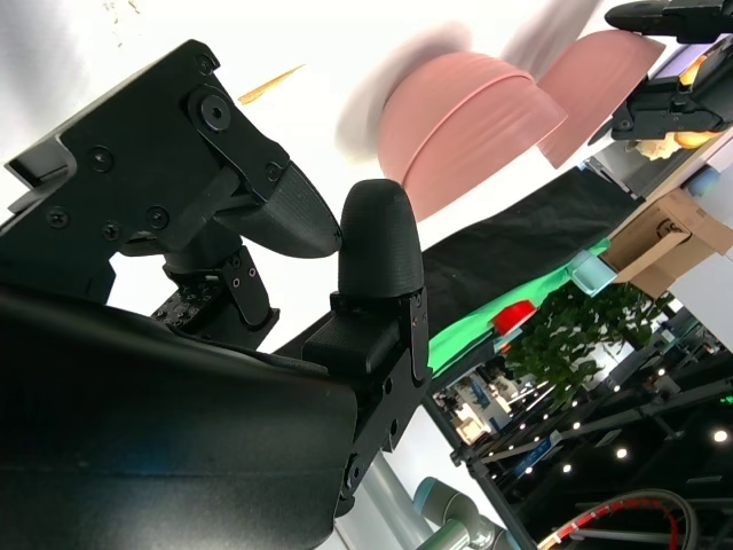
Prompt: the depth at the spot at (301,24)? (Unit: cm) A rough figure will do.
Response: 21 cm

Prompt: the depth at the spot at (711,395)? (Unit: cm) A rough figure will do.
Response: 448 cm

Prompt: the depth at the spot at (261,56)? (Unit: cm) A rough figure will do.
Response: 21 cm

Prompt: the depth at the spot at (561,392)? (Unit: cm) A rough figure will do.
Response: 424 cm

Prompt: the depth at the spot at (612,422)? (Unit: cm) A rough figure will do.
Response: 489 cm

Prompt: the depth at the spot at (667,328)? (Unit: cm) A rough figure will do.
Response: 502 cm

